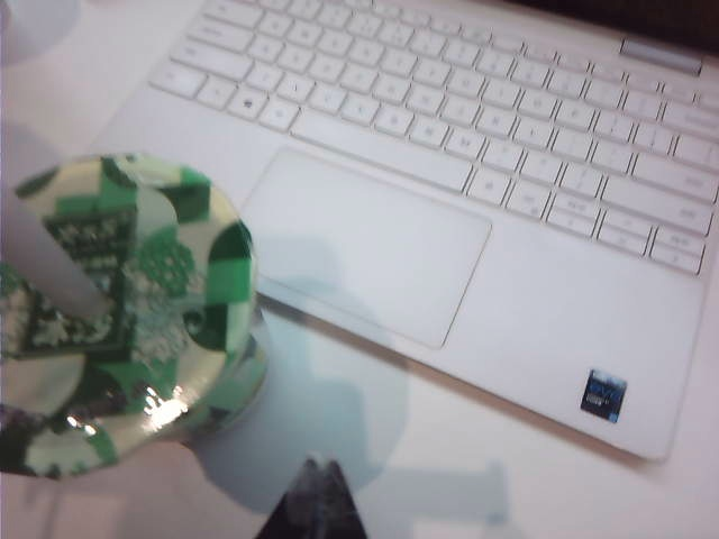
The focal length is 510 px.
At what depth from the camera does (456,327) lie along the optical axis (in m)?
0.22

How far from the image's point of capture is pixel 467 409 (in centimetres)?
20.8

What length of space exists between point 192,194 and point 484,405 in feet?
0.46

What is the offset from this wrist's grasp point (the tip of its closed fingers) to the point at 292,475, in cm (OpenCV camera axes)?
(-2.0, 4.5, 10.7)

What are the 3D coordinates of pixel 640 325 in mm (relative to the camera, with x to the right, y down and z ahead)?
(113, 24, 211)

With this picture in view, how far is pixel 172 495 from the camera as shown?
203 mm

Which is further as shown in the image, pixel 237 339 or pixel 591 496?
pixel 591 496

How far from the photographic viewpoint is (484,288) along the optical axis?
0.22m

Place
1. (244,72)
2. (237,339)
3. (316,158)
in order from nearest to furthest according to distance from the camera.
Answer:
(237,339), (316,158), (244,72)

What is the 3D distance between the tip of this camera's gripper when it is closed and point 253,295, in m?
0.06

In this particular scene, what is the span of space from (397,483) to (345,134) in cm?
16.4

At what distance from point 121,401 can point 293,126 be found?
0.17 meters

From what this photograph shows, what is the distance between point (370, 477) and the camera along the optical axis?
20.1 centimetres

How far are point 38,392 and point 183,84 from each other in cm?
20.1

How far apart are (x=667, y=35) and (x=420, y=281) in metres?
0.19

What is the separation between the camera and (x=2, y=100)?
29.1cm

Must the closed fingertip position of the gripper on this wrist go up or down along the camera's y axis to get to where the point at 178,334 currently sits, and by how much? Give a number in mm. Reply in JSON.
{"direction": "up", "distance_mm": 20}

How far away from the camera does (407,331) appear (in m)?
0.22

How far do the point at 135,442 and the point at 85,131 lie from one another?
0.717 feet

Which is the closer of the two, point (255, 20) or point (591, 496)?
point (591, 496)

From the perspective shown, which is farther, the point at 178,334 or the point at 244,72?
the point at 244,72

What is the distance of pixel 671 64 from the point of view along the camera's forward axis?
0.861 ft

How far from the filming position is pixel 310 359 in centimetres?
22.1

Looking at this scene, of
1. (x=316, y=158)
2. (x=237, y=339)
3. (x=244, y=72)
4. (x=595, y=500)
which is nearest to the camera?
(x=237, y=339)

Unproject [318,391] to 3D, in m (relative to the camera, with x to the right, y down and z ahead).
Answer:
(-0.020, 0.052, 0.215)

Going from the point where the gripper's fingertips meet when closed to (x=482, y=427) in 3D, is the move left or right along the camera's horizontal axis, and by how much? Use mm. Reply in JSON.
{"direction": "right", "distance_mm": 56}

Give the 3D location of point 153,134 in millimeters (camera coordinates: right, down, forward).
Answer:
(-110, -69, 266)
